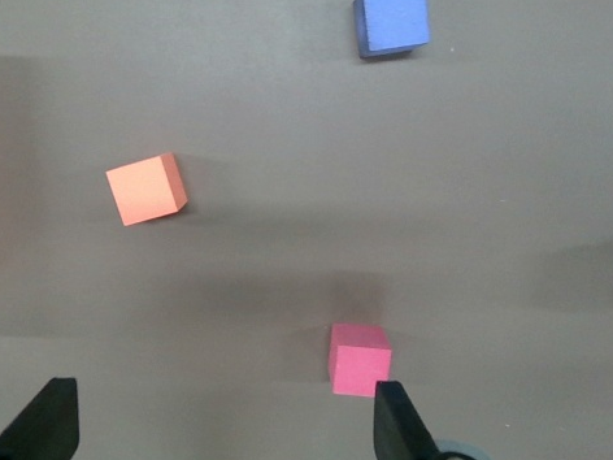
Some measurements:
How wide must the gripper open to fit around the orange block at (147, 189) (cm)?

Just about 7.3 centimeters.

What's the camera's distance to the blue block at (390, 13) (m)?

Roughly 0.478 meters from the viewpoint.

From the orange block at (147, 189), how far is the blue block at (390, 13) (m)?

That's roughly 0.295 meters.

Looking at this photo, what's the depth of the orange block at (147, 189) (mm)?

It's about 518 millimeters away.

